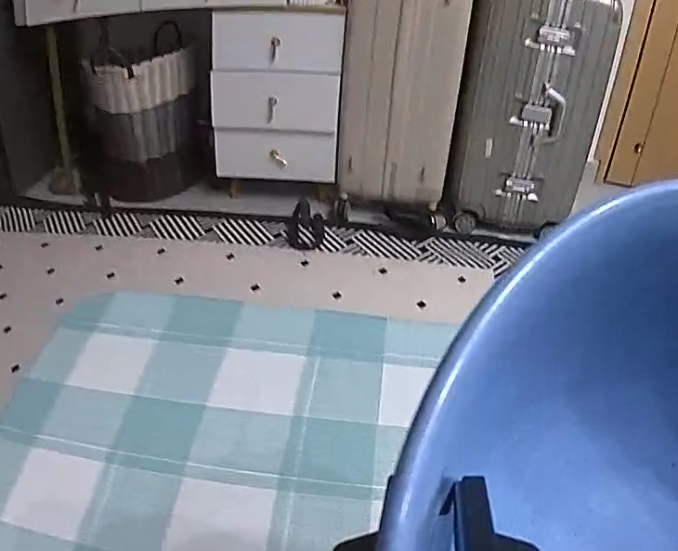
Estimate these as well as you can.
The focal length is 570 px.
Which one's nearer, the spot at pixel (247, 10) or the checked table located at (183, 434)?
The checked table located at (183, 434)
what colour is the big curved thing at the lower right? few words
Shiny blue
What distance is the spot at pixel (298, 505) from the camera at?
About 16.0 inches
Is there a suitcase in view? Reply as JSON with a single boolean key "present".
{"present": true}
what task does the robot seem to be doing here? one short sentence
It seems to be gripping or moving a large round container by its rim.
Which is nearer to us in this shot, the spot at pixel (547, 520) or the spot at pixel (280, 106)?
The spot at pixel (547, 520)
